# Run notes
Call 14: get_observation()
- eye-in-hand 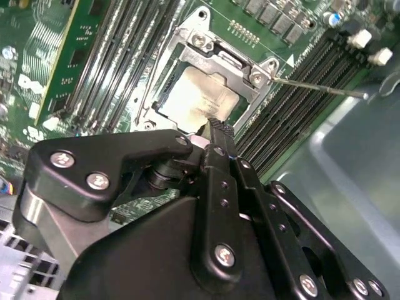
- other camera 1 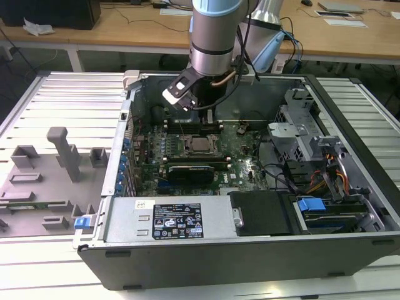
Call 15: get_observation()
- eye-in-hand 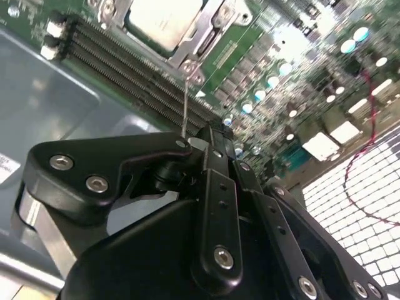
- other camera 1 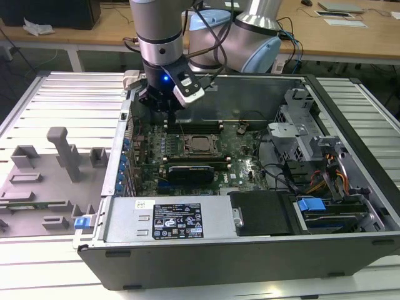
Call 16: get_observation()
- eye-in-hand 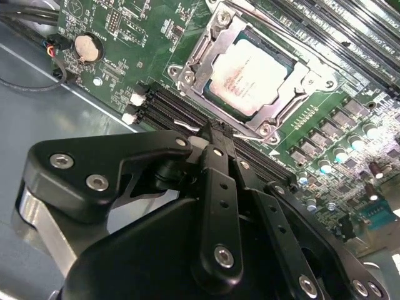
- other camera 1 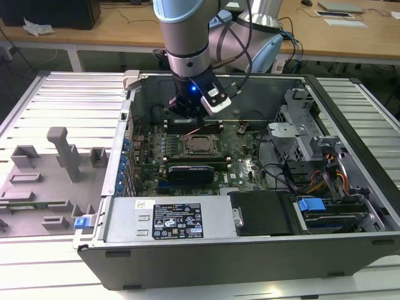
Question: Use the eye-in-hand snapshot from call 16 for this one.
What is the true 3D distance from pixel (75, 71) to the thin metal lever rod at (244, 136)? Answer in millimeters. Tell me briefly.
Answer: roughly 153 millimeters

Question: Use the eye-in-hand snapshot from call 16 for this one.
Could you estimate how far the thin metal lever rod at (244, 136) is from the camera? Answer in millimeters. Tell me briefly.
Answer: That's 201 millimeters.

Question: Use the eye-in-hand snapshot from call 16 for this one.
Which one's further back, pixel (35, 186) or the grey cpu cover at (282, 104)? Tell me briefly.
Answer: The grey cpu cover at (282, 104) lies farther out.

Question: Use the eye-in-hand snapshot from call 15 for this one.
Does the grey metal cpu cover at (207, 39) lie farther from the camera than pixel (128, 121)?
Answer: no

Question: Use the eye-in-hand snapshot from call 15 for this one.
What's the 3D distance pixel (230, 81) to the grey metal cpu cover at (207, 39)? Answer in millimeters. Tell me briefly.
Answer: ~35 millimeters

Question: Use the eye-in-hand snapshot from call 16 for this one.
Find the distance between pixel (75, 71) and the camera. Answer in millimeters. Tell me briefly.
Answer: Its depth is about 210 millimeters.

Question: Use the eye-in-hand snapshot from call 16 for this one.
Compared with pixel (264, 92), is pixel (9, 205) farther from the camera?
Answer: no

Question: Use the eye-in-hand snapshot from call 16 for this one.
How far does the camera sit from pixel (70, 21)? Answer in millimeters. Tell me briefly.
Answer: Somewhere near 187 millimeters.

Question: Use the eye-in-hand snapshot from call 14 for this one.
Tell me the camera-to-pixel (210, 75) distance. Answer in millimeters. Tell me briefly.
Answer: 163 millimeters from the camera.

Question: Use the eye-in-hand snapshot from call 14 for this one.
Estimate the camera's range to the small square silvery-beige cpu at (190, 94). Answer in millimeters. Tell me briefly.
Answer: About 168 millimeters.

